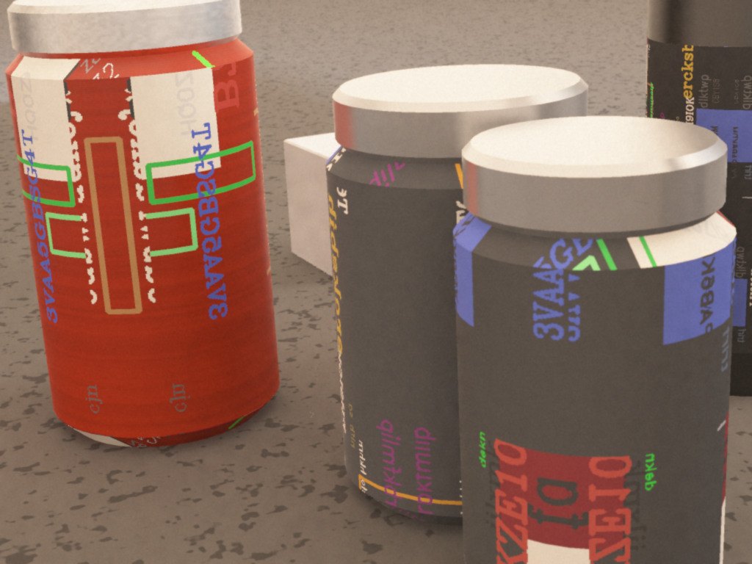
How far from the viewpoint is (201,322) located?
1.209ft

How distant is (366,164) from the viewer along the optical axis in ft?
1.00

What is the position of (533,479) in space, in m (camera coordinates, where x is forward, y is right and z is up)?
(0.256, 0.033, -0.042)

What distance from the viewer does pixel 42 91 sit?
0.35 m

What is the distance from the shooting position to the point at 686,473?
0.26 m

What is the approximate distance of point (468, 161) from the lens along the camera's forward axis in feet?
0.83

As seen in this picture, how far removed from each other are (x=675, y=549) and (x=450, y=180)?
0.10 m

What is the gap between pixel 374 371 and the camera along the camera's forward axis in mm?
316

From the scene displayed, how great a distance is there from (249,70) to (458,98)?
0.10 metres

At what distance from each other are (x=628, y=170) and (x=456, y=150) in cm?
6.4

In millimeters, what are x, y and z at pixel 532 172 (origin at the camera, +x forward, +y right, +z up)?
(239, 31, 22)

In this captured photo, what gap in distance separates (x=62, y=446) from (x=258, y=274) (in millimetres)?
83

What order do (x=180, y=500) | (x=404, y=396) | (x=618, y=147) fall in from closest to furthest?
(x=618, y=147) < (x=404, y=396) < (x=180, y=500)

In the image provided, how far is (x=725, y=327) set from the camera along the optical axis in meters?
0.26

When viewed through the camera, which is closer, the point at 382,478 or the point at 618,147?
the point at 618,147

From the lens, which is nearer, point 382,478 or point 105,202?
point 382,478

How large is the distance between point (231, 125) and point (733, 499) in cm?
17.9

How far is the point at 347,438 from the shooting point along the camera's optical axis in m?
0.34

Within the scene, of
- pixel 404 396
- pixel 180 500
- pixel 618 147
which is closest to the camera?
pixel 618 147

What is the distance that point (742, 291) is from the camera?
15.17 inches

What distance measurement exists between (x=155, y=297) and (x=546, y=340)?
0.505ft

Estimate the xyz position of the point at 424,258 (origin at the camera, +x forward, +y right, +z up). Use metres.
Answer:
(0.298, 0.012, 0.006)
